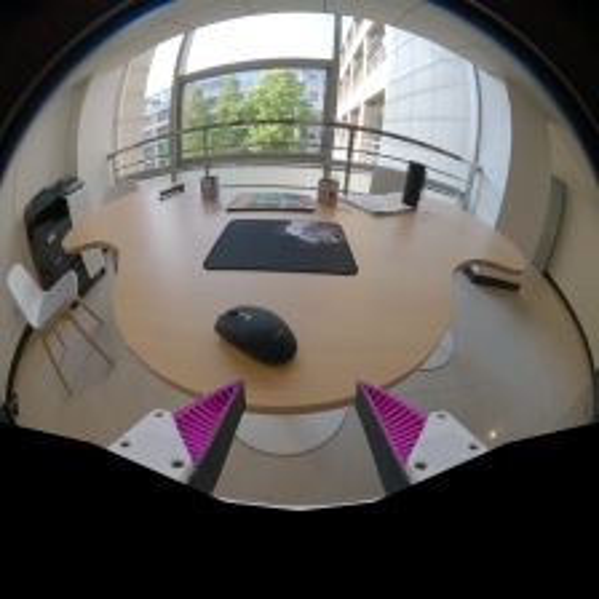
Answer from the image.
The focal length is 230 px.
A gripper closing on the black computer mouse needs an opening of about 5.4 cm.
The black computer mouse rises 3.6 cm from the work surface.
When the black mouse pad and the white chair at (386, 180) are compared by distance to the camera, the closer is the black mouse pad.
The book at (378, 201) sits 82.4 cm from the camera.
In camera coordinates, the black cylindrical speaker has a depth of 80.7 cm.
